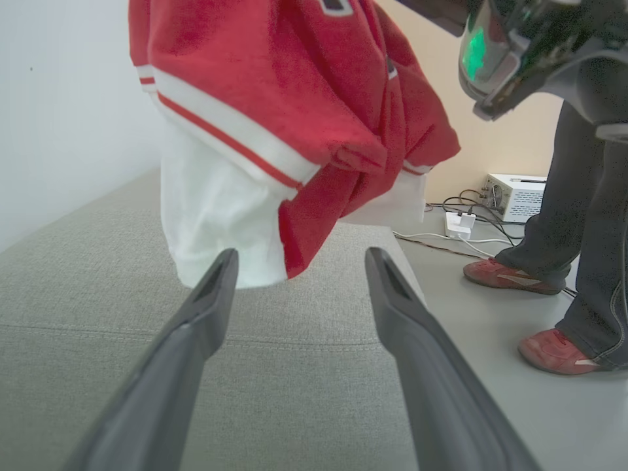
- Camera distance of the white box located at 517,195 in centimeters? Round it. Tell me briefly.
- Looks like 134 cm.
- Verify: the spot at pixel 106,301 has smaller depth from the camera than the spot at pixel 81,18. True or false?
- True
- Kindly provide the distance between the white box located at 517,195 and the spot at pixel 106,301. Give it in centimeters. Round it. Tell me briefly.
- Best guess: 148 cm.
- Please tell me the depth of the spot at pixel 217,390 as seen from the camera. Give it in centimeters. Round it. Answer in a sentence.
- That's 28 cm.
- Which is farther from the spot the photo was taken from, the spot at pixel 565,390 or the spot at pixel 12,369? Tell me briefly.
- Looks like the spot at pixel 565,390.
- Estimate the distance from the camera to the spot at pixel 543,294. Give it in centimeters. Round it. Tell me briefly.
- Looks like 91 cm.
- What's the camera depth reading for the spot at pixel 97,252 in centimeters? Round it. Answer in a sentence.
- It's roughly 35 cm from the lens.
